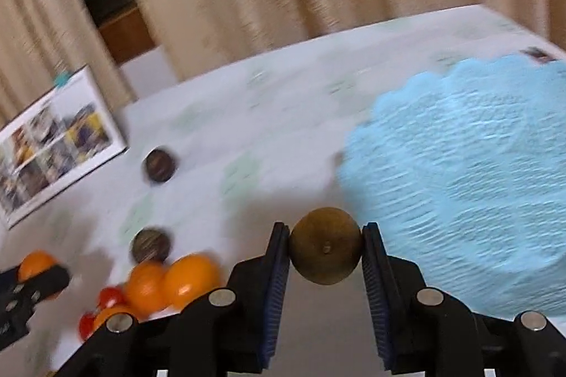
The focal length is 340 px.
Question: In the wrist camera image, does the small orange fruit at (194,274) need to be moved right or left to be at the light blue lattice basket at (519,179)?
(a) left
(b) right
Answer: (b)

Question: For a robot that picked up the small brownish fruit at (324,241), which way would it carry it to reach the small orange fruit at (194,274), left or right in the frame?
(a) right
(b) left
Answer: (b)

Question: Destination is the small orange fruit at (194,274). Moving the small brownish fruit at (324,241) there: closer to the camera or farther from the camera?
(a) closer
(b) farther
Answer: (b)

